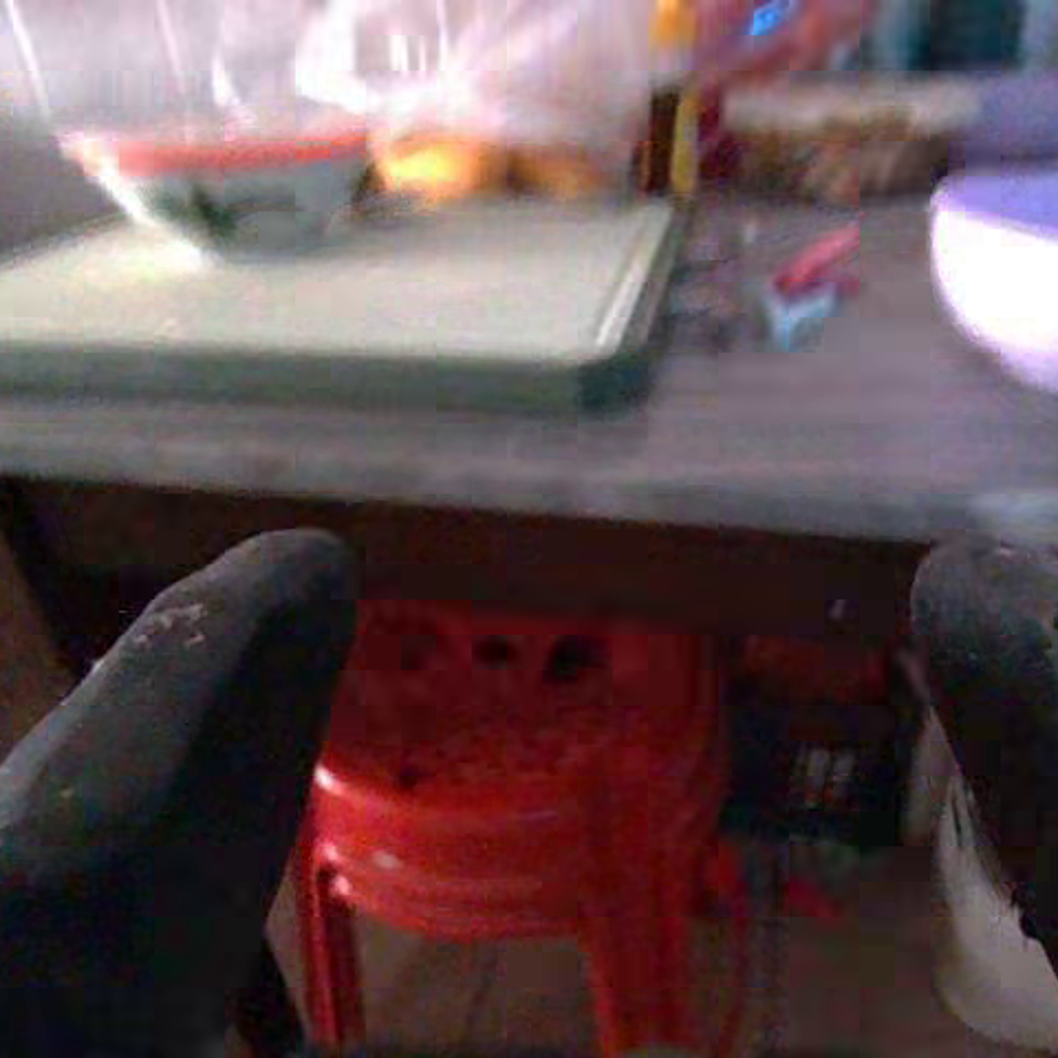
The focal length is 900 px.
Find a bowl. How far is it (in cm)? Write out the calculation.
Location: (228, 192)
Endpoints: (112, 194), (358, 190)
Size in the image = sqrt((358 - 112)**2 + (194 - 190)**2) = 246 px
Real size ~ 12.3 cm
Distance = focal length * real size / size in the image = 900 * 12.3 / 246 = 45.0 cm
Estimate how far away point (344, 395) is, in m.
0.35
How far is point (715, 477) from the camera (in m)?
0.30
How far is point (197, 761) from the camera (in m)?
0.06
